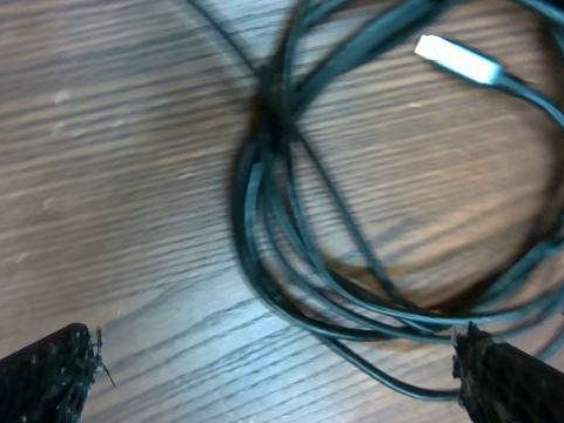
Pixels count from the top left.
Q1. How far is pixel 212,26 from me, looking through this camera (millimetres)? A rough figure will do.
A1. The scene depth at pixel 212,26 is 131 mm.

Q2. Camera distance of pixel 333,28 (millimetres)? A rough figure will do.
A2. The estimated depth of pixel 333,28 from the camera is 137 mm.

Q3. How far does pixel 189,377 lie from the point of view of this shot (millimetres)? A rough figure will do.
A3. The estimated depth of pixel 189,377 from the camera is 171 mm.

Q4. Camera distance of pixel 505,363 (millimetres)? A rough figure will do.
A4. Relative to the camera, pixel 505,363 sits at a depth of 78 mm.

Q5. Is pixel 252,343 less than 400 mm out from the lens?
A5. Yes.

